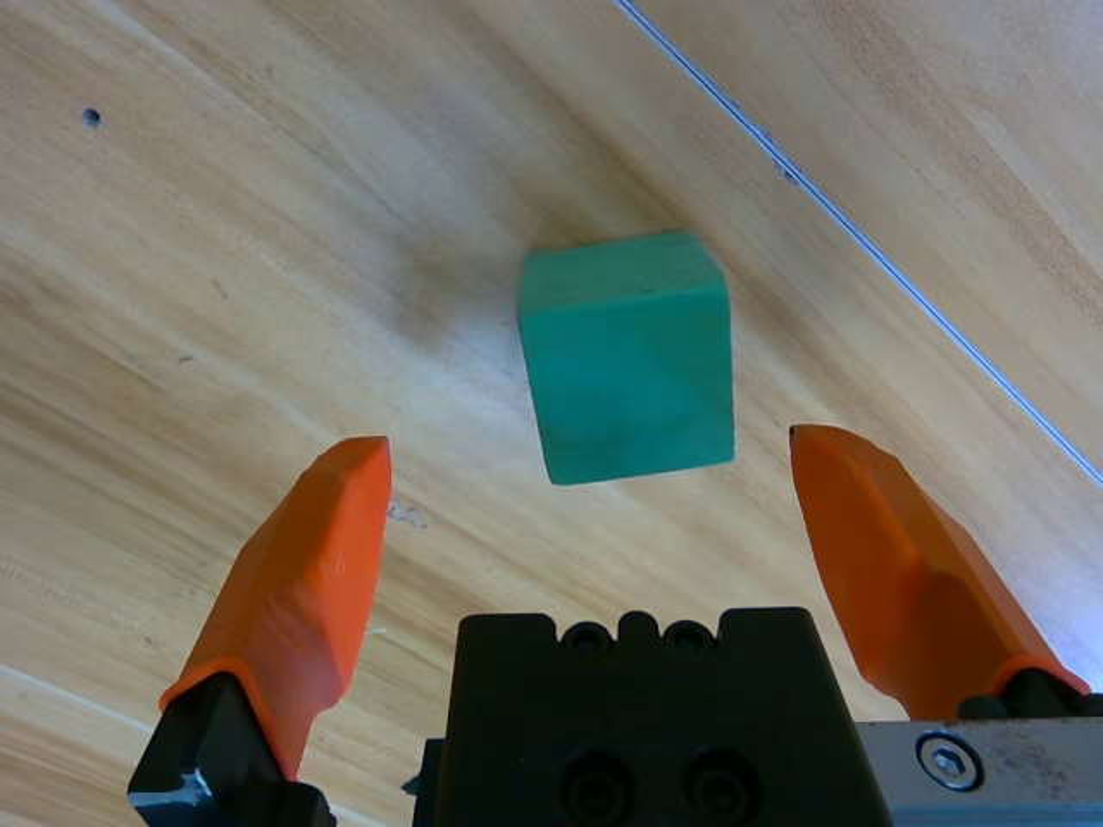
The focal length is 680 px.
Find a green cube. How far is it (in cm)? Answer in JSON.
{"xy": [626, 319], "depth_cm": 12.8}
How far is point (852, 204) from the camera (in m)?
0.16
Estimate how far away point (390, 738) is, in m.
0.26
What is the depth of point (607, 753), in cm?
6.5
